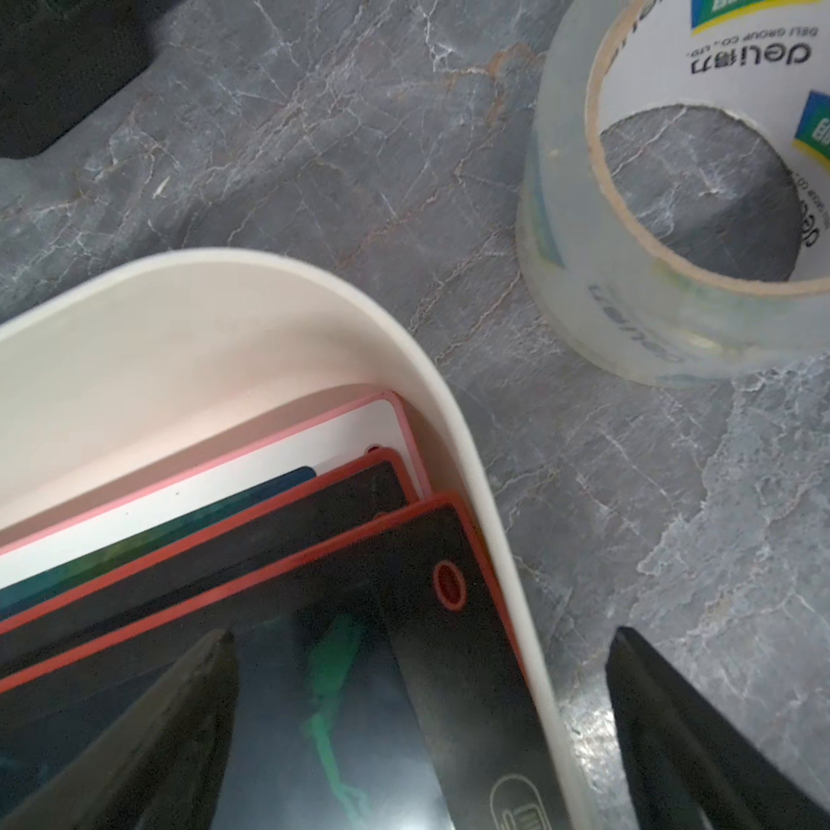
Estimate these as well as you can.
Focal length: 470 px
> Is the tablet at (340, 499) left or right of the gripper, and by how much? Answer in a sentence.
The lateral shift required before the jaws line up with the tablet at (340, 499) is 24 mm left.
> Please report the distance between the lens and the tablet at (340, 499). Answer in a sentence.
The distance from the camera to the tablet at (340, 499) is 127 mm.
> Find the gripper-frame vertical offset from the pointing axis to the tablet at (340, 499). Answer in a sentence.
In the end effector frame, the vertical misalignment between the approach axis and the tablet at (340, 499) is 10 mm up.
